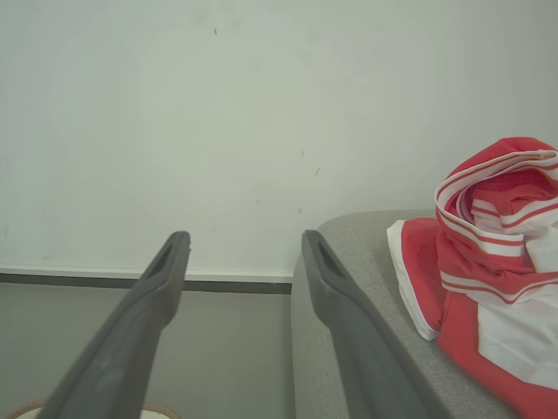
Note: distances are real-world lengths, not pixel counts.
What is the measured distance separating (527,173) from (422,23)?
13.61 inches

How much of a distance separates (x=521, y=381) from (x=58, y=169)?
78.7cm

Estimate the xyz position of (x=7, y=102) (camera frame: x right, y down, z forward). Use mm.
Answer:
(-540, -217, 512)

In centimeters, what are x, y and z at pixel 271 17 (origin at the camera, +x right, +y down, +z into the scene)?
(-1.2, -29.9, 45.5)

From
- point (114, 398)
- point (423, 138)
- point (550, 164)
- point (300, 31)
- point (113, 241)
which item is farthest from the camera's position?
point (113, 241)

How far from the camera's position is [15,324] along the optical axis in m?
0.621

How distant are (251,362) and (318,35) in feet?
2.051

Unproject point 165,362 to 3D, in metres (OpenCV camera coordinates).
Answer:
(-0.248, 0.337, 0.569)

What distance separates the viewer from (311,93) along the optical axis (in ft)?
1.665

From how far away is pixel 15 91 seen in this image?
50.4 centimetres

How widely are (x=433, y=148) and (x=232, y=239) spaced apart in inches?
17.64

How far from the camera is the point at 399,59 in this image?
480 millimetres

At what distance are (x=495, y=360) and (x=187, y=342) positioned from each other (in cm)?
58.6

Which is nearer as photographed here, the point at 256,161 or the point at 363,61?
the point at 363,61

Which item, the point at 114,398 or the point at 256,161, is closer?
the point at 114,398

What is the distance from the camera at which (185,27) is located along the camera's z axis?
461mm

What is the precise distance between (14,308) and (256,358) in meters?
0.673

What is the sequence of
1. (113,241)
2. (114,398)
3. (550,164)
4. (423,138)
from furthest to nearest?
1. (113,241)
2. (423,138)
3. (550,164)
4. (114,398)

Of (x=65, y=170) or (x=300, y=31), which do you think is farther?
(x=65, y=170)

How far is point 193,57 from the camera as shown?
48.2 cm

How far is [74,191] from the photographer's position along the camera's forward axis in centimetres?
60.1

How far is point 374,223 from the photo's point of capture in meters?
0.426

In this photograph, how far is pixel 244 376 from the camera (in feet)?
1.805
